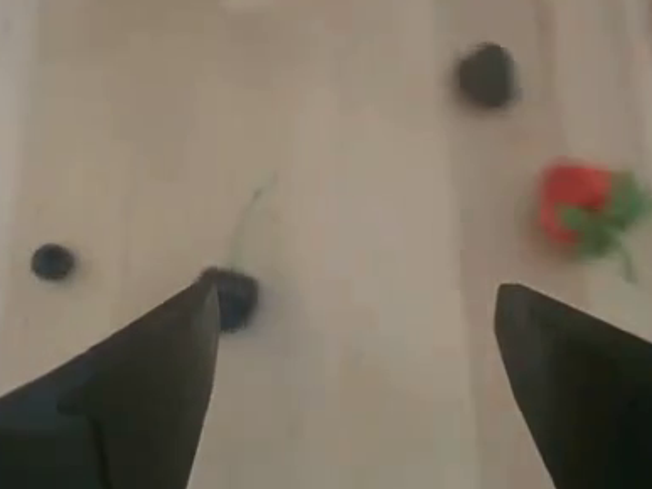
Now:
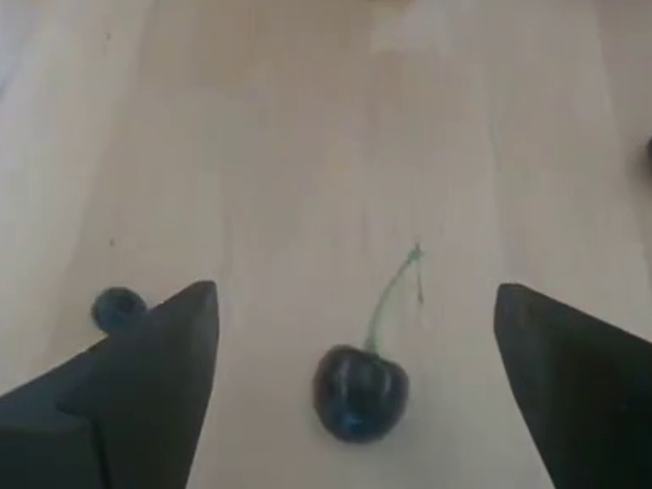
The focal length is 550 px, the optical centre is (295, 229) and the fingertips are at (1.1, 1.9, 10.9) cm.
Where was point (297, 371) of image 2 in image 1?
[178, 284]
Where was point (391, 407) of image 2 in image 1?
[248, 305]
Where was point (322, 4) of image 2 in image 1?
out of view
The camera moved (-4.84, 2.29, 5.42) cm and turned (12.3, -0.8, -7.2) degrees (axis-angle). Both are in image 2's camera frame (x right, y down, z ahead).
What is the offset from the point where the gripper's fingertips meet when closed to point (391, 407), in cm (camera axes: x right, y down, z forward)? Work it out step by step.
Match in image 1: (248, 305)
Lens distortion: small
Corrected for the turn = (248, 305) rotated by (-12.3, 0.8, 7.2) degrees = (236, 424)
Parallax in x = 236 - 391 = -155 px
Pixels from centre = 236 - 295 = -59 px
Depth = (focal length * move right - pixels from centre * move ahead) / parallax = (550 * (-4.84) - (-59) * 5.42) / (-155) = (-2662 - (-319.78)) / (-155) = -2342.22 / (-155) = 15.1 cm
Right of the camera = (x - centre x) * depth / focal length = (391 - 295) * 15.1 / 550 = 2.6 cm
Down from the camera = (y - centre y) * depth / focal length = (407 - 229) * 15.1 / 550 = 4.9 cm
From the fingertips = (right, down, depth) - fingertips = (2.6, 4.9, 15.1) - (1.1, 1.9, 10.9) = (1.5, 3.0, 4.2) cm
Between the fingers? no
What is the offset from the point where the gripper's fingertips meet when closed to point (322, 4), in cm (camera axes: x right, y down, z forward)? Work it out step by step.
Match in image 1: out of view, so can't triangulate
Depth ≈ 23.5 cm
Right of the camera = (x - centre x) * depth / focal length = (322 - 295) * 23.5 / 550 = 1.2 cm
Down from the camera = (y - centre y) * depth / focal length = (4 - 229) * 23.5 / 550 = -9.6 cm
From the fingertips = (right, down, depth) - fingertips = (1.2, -9.6, 23.5) - (1.1, 1.9, 10.9) = (0.1, -11.5, 12.6) cm
Between the fingers? no
